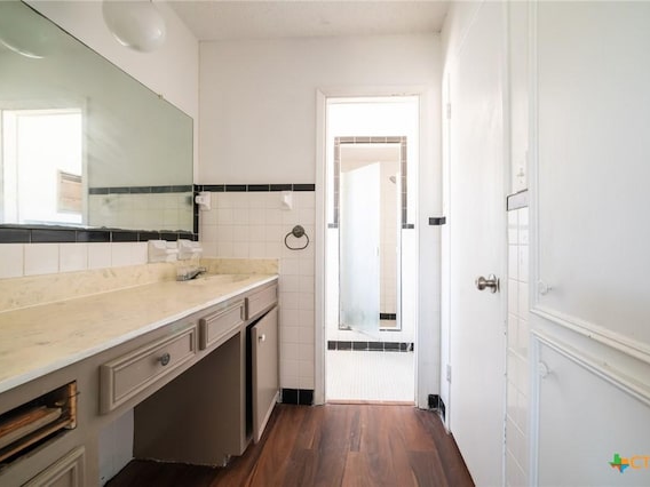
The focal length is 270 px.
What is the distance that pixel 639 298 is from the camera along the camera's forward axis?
445mm

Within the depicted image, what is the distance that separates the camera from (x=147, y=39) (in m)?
1.09

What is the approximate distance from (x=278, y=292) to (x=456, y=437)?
4.37 feet

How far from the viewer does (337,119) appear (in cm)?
275

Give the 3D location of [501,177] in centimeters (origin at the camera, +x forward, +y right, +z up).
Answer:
(92, 62, 23)

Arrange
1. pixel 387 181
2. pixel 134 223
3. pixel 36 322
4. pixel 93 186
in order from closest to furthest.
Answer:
pixel 36 322 < pixel 93 186 < pixel 134 223 < pixel 387 181

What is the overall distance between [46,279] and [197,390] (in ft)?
2.50

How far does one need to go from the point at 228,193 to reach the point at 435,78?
5.30 feet

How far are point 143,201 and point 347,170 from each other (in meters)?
2.32

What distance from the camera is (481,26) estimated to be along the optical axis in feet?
3.59

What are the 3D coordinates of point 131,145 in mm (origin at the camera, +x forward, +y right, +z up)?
(1448, -968, 494)

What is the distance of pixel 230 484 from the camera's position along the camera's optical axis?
1.27m

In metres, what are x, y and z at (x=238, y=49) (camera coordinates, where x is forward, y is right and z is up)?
(1.97, -0.60, 1.37)

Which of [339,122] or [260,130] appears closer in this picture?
[260,130]

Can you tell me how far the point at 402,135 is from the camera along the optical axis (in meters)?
2.92

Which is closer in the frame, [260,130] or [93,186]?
[93,186]

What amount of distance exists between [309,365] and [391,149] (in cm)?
249

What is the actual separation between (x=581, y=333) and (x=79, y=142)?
5.90 feet

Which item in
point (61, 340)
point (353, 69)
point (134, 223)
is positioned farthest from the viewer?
point (353, 69)

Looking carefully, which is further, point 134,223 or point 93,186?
point 134,223

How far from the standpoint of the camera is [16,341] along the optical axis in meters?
0.68

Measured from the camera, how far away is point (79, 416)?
623 mm

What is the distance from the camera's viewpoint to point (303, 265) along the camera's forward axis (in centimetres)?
191
